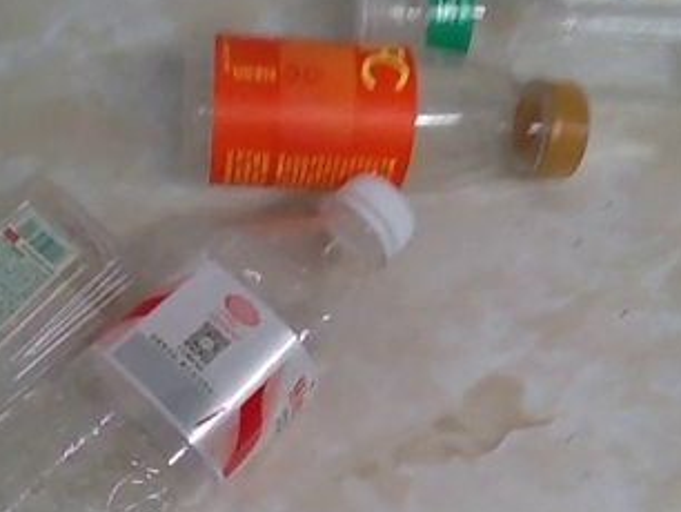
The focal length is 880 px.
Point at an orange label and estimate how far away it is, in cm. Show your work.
Pixel: (310, 114)
Edges: (214, 109), (414, 118)
Span in pixels = sqrt((414 - 214)**2 + (118 - 109)**2) = 200 px
Real span ~ 7.4 cm
Depth = focal length * real span / span in pixels = 880 * 7.4 / 200 = 32.6 cm
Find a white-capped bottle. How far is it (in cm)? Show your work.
Pixel: (185, 388)
Edges: (78, 357), (204, 495)
Span in pixels = sqrt((204 - 78)**2 + (495 - 357)**2) = 187 px
Real span ~ 6.1 cm
Depth = focal length * real span / span in pixels = 880 * 6.1 / 187 = 28.7 cm
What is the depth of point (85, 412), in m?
0.28
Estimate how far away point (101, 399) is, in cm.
28.1
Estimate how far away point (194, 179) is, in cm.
37.2
